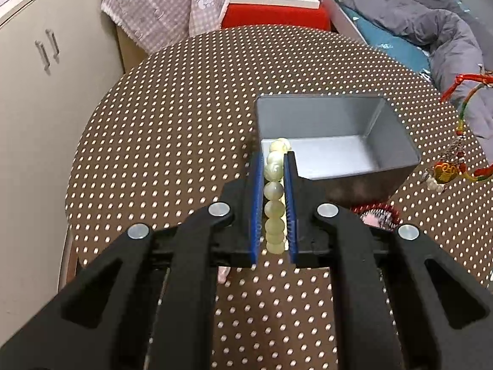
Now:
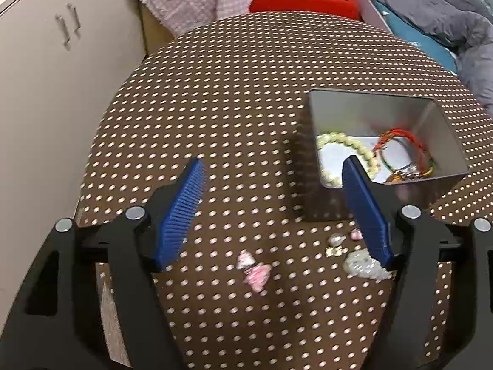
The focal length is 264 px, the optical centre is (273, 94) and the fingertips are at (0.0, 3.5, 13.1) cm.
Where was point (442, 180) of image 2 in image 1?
[389, 171]
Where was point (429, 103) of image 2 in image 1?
[380, 101]
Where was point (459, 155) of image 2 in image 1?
[409, 147]
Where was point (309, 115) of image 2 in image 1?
[257, 122]
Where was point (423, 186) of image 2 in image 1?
[369, 178]
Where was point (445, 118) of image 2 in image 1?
[398, 114]
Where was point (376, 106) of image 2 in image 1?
[328, 108]
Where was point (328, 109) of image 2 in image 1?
[278, 115]
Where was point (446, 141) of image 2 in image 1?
[398, 135]
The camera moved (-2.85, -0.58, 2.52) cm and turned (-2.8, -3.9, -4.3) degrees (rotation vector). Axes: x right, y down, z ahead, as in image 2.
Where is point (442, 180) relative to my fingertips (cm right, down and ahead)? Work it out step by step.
Match in image 1: (389, 171)
Lens distortion: too large to triangulate
Depth by eye ≈ 16.9 cm
Right of the camera ≈ 13.4 cm
Down from the camera ≈ 6.8 cm
Offset = (right, down, depth) - fingertips = (13.4, 6.8, 16.9) - (0.0, 3.5, 13.1) = (13.4, 3.3, 3.8) cm
Between the fingers? no
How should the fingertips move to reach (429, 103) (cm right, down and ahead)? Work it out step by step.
Match in image 1: (380, 101)
Lens distortion: too large to triangulate
Depth by eye ≈ 24.0 cm
Right of the camera ≈ 16.3 cm
Down from the camera ≈ 0.9 cm
Offset = (right, down, depth) - fingertips = (16.3, 0.9, 24.0) - (0.0, 3.5, 13.1) = (16.3, -2.6, 10.9) cm
Between the fingers? no
